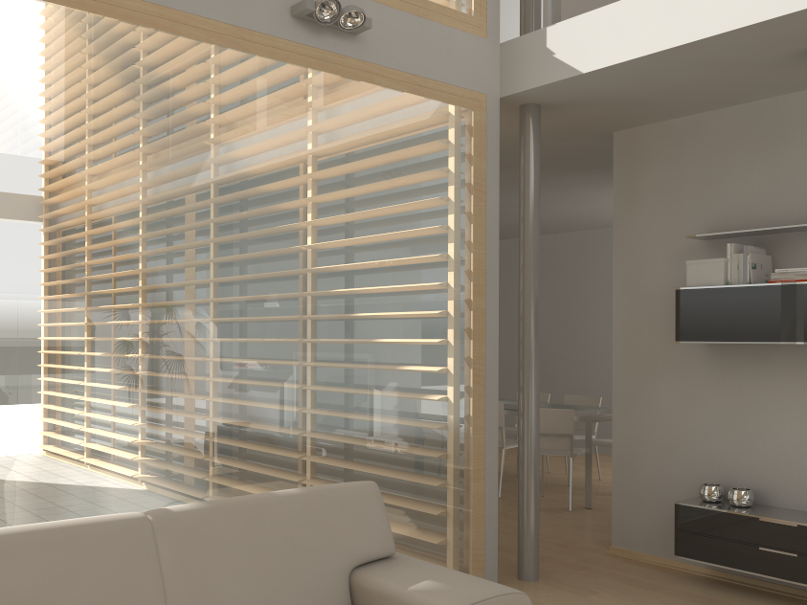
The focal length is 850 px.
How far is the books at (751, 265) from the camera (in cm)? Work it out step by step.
Opposite edges: (754, 246), (753, 283)
Actual span ~ 20.1 cm
Span in pixels = sqrt((754 - 753)**2 + (283 - 246)**2) = 37 px
Depth = focal length * actual span / span in pixels = 850 * 20.1 / 37 = 461.8 cm
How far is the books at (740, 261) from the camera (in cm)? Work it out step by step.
Opposite edges: (737, 243), (737, 284)
Actual span ~ 22.6 cm
Span in pixels = 284 - 243 = 41 px
Depth = focal length * actual span / span in pixels = 850 * 22.6 / 41 = 468.5 cm
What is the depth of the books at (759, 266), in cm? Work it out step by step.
Opposite edges: (759, 253), (759, 283)
Actual span ~ 16.0 cm
Span in pixels = 283 - 253 = 30 px
Depth = focal length * actual span / span in pixels = 850 * 16.0 / 30 = 453.3 cm
